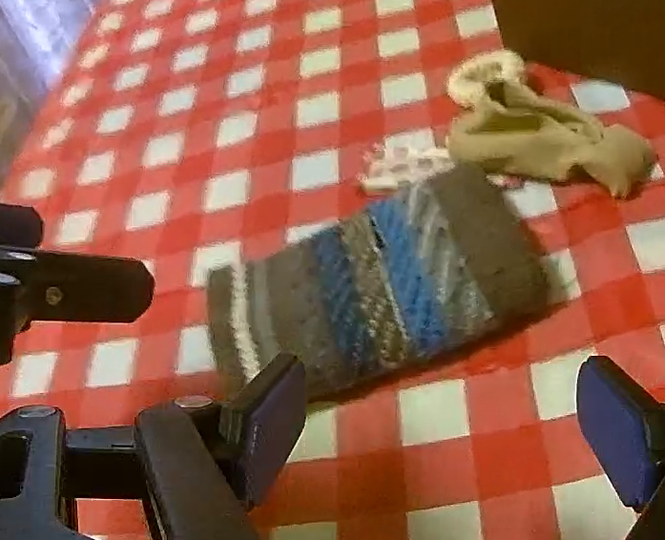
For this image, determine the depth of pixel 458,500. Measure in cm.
Looks like 25.2 cm.
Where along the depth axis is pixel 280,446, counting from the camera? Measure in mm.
It's about 118 mm away.
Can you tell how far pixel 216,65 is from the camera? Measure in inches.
I'd say 20.1 in.
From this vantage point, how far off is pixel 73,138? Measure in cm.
51.3 cm from the camera.
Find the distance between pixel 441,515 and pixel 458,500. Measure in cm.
Looks like 0.9 cm.
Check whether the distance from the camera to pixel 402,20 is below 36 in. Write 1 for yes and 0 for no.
1
